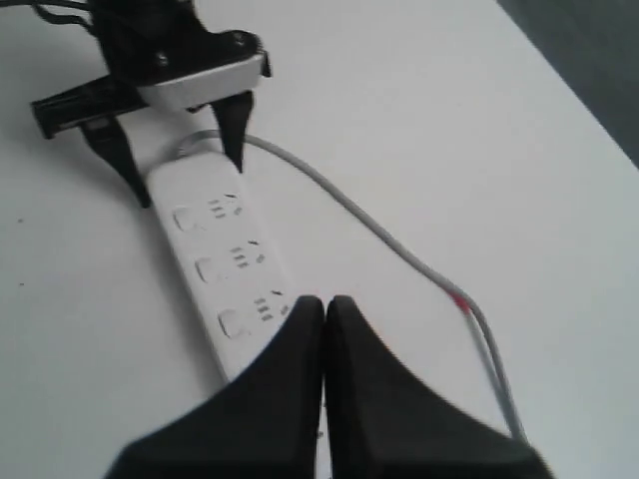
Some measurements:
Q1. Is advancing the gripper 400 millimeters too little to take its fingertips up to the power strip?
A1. No

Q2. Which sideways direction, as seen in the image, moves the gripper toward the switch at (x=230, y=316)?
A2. Left

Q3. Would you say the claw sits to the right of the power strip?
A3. Yes

